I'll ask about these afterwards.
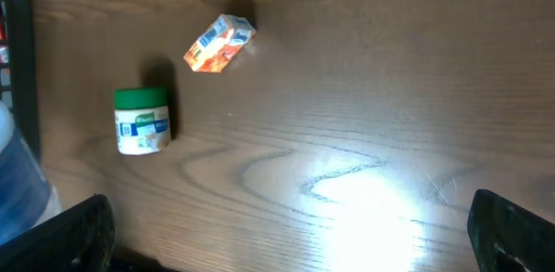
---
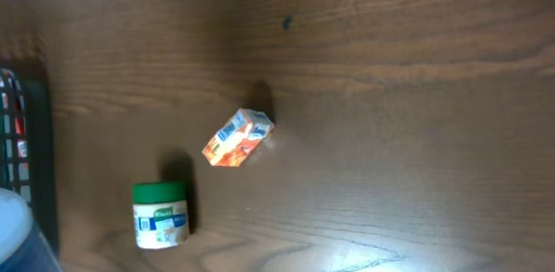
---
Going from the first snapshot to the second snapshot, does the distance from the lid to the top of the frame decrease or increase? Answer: increase
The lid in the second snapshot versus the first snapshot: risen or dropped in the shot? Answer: dropped
